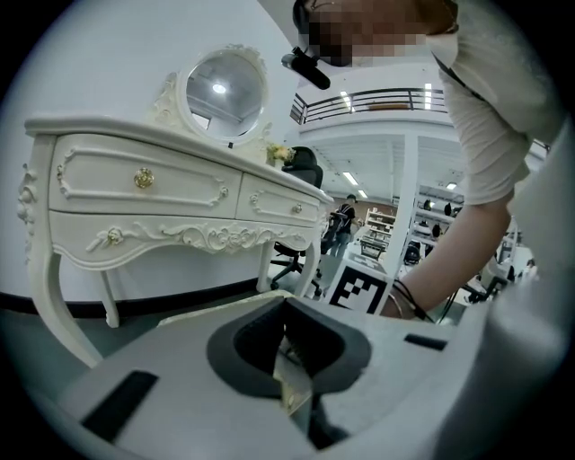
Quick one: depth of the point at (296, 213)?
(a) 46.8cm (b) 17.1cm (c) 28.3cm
a
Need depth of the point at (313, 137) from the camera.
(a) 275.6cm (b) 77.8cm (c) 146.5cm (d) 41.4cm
a
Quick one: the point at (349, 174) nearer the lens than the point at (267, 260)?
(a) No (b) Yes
a
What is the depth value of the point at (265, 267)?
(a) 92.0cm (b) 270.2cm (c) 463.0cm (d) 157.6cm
a
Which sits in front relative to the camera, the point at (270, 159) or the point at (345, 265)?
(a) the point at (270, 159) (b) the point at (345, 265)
b
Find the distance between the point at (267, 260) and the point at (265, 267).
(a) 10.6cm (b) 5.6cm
b
